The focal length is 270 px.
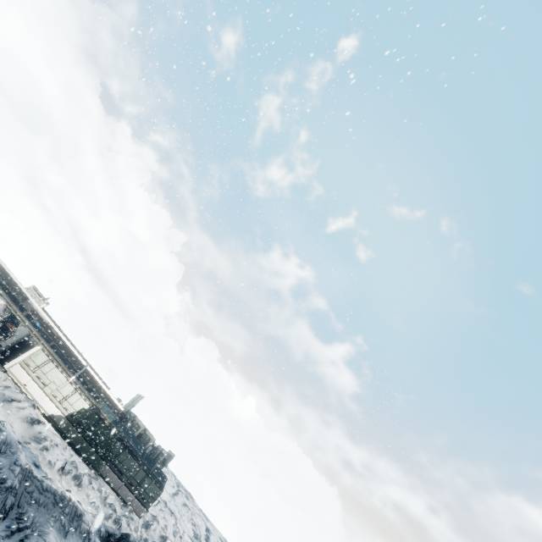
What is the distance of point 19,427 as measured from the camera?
61.5 ft

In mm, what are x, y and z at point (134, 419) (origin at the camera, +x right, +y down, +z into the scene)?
(-14407, 15656, 28547)

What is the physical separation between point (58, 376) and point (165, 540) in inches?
770

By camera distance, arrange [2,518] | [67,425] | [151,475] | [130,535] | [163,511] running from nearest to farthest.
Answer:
1. [2,518]
2. [130,535]
3. [67,425]
4. [151,475]
5. [163,511]

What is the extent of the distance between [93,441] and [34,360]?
9.03m

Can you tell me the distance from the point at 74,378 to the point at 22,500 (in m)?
17.3

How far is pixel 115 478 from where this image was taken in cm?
2497

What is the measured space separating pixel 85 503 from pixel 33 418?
723 cm

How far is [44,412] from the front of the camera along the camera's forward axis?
23312 mm

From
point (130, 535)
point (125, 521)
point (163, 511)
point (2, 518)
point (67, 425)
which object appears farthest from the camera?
point (163, 511)

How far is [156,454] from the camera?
2928cm

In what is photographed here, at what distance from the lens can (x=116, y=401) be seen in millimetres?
29000

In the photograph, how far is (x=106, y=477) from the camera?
24.6 m

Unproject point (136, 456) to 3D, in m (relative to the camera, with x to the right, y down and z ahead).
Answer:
(-12.82, 17.67, 25.88)

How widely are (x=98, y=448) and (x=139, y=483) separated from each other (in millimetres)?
5259

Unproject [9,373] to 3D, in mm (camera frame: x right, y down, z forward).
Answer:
(-21872, 8543, 22688)

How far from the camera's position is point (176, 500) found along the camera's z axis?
42.3 m

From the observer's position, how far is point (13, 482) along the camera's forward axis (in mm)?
10414

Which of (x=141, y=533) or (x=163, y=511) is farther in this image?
(x=163, y=511)

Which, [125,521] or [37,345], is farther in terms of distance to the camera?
[37,345]

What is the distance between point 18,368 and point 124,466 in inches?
508

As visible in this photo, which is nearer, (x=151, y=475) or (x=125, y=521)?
(x=125, y=521)

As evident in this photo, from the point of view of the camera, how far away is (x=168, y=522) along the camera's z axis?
1300 inches
